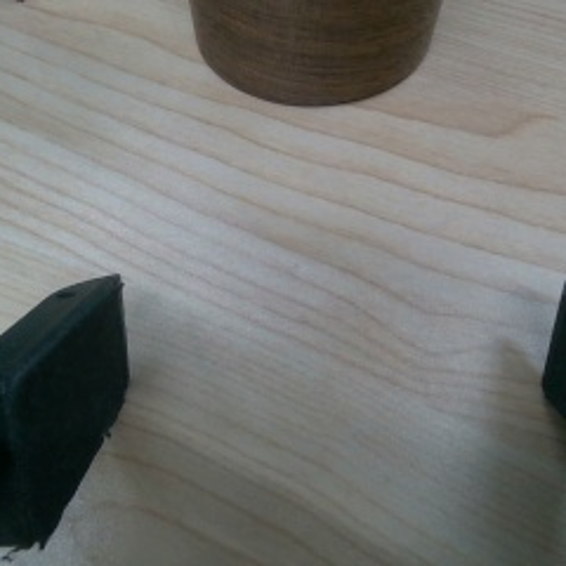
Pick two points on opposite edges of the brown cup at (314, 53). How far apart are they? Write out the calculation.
Real span ≈ 6.0 cm
Endpoints: (201, 53), (425, 53)
Apparent span = 425 - 201 = 224 px
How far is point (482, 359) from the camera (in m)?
0.104
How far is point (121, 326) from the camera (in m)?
0.087
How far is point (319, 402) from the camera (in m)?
0.101
